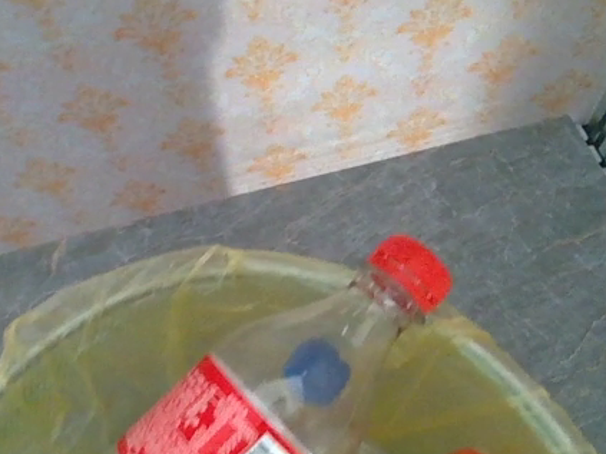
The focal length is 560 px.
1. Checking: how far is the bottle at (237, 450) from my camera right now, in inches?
6.7 inches.
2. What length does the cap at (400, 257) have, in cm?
2.8 centimetres.
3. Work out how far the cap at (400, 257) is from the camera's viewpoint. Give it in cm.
19.5 centimetres.
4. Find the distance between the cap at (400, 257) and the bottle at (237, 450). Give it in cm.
8.7 centimetres.
